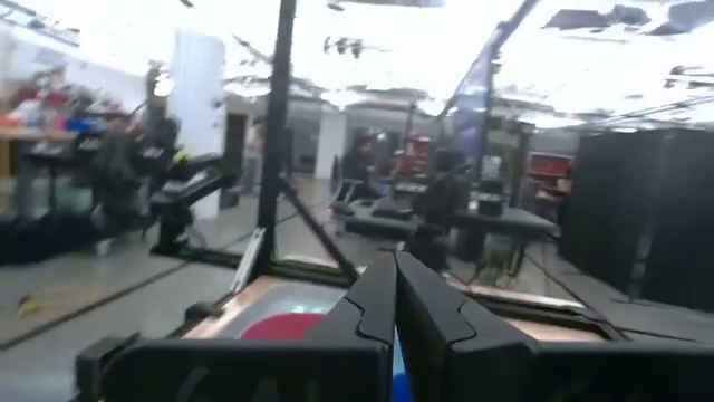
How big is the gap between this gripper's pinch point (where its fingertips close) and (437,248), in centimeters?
66.7

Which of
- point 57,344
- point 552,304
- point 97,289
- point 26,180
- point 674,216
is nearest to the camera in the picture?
point 552,304

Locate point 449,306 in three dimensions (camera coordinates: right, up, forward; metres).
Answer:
(0.018, -0.020, 0.071)

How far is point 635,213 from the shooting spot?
370.6cm

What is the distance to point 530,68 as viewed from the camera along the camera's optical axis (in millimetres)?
3763

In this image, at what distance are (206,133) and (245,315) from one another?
12.068 ft

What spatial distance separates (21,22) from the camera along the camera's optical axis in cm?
340.5

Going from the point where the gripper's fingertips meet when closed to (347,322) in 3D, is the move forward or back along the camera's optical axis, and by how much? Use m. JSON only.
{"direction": "back", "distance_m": 0.045}

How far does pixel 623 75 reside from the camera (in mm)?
3580

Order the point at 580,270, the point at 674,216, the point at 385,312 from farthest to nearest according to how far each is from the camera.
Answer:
1. the point at 580,270
2. the point at 674,216
3. the point at 385,312

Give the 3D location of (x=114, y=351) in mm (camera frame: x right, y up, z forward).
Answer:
(-271, -165, 402)

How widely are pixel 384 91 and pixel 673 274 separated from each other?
3.387 m

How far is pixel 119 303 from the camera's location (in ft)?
7.964

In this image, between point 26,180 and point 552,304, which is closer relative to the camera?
point 552,304

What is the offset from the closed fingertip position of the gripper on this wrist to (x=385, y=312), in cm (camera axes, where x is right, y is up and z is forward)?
(-0.5, -0.2, -4.0)

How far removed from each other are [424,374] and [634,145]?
15.472 feet

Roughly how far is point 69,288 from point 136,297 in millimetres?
462

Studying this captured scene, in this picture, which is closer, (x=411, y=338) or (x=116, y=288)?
(x=411, y=338)

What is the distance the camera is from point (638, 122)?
371.0 cm

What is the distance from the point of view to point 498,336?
2.34 inches

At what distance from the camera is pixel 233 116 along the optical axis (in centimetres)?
409.7

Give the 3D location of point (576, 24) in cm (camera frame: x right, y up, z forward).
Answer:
(214.8, 176.0, 354.9)

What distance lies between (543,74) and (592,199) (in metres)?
1.614

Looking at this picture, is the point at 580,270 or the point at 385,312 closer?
the point at 385,312

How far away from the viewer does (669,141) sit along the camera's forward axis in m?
3.447

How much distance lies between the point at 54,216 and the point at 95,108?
4.285 feet

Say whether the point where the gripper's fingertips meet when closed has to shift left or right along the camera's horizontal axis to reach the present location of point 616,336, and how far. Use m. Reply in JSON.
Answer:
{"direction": "right", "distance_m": 0.492}
